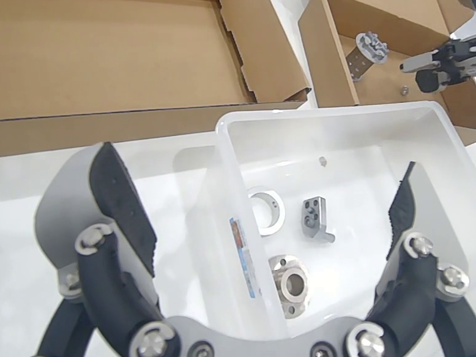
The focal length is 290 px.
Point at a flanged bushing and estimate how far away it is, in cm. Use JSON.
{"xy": [290, 286], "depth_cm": 27.5}
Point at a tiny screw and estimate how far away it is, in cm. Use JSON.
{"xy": [322, 160], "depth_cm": 36.7}
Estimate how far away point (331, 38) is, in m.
0.377
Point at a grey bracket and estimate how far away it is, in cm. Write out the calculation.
Position in the image: (316, 218)
Edges: (309, 198), (320, 241)
Size in pixels = sqrt((320 - 309)^2 + (241 - 198)^2) = 44 px
Real size ≈ 4.7 cm
Depth = focal length * real size / size in pixels = 290 * 4.7 / 44 = 31.0 cm
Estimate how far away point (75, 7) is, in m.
0.323
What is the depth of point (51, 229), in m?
0.078
